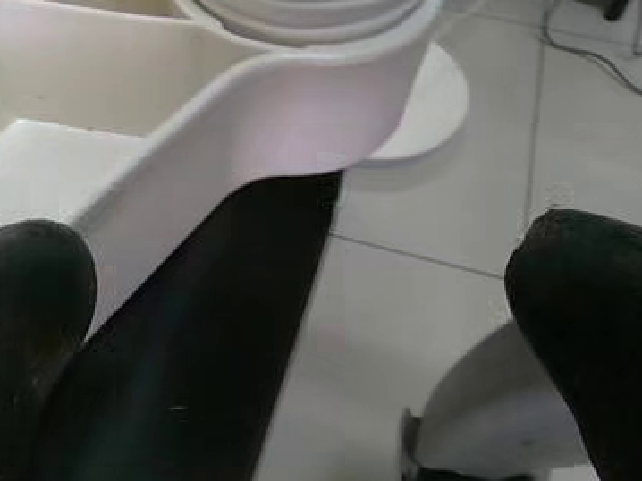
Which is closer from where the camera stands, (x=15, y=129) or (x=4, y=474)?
(x=4, y=474)

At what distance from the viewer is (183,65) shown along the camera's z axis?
15.9 centimetres

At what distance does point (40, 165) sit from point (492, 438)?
31.9 cm

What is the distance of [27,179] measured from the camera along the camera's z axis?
161mm

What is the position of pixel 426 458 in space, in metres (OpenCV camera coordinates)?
(0.067, 0.140, 0.486)

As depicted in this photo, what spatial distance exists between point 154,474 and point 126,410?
0.53 inches

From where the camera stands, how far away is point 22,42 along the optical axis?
0.163 meters

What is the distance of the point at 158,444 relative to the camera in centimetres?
13.9

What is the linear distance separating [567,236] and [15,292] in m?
0.064

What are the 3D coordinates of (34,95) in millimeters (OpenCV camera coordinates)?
(-69, -35, 169)

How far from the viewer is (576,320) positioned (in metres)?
0.088

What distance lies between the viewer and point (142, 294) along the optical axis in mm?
145

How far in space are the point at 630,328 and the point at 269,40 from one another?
0.352 ft

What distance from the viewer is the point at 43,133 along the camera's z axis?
0.170 meters

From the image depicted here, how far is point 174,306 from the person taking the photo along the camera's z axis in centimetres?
15.0

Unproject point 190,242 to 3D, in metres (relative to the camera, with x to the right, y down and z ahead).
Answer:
(-0.028, 0.000, 0.155)

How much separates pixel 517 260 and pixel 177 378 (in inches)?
3.04

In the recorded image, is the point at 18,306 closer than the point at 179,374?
Yes

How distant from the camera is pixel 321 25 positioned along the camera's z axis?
6.24 inches

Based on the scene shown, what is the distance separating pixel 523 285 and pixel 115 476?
0.261 feet

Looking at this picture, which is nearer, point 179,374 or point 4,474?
point 4,474
